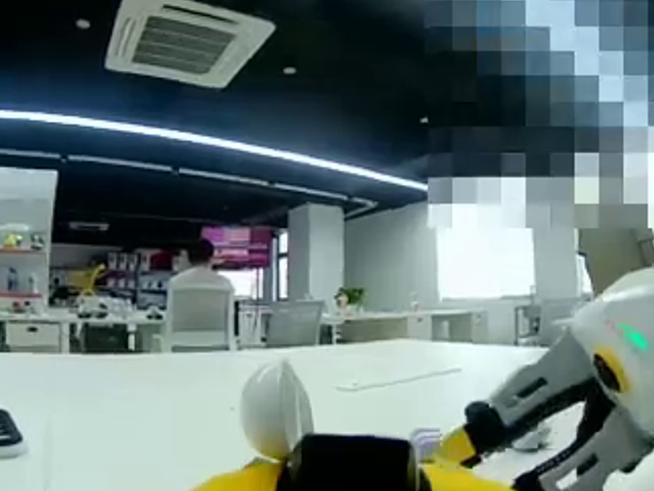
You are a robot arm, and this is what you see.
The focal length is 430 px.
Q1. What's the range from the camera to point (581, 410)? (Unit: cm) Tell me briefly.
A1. The camera sees point (581, 410) at a depth of 43.7 cm.

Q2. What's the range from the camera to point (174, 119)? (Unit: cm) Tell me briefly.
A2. The range from the camera to point (174, 119) is 365.4 cm.

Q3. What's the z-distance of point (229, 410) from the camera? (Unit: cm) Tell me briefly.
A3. Along the camera's viewing axis, point (229, 410) is 52.5 cm out.

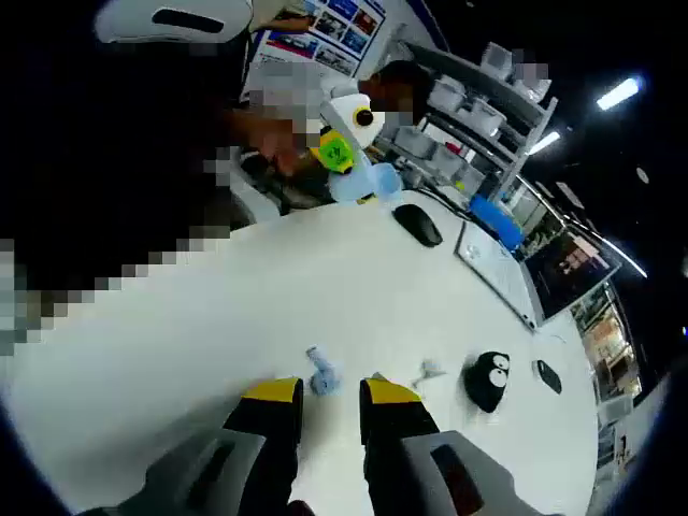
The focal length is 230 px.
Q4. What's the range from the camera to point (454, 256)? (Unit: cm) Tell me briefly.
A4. The camera sees point (454, 256) at a depth of 38.2 cm.

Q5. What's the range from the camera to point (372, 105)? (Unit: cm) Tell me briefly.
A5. The range from the camera to point (372, 105) is 21.6 cm.

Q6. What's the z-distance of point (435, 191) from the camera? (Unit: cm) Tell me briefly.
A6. Along the camera's viewing axis, point (435, 191) is 74.9 cm out.

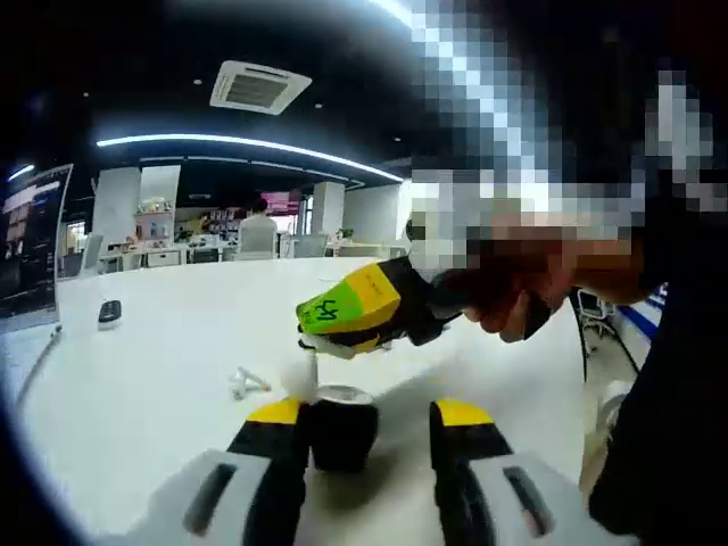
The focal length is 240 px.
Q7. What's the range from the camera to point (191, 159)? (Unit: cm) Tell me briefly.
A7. The camera sees point (191, 159) at a depth of 324.0 cm.

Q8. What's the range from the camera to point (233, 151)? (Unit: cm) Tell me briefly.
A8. The range from the camera to point (233, 151) is 342.9 cm.

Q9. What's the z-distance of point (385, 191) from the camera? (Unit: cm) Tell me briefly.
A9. Along the camera's viewing axis, point (385, 191) is 535.9 cm out.

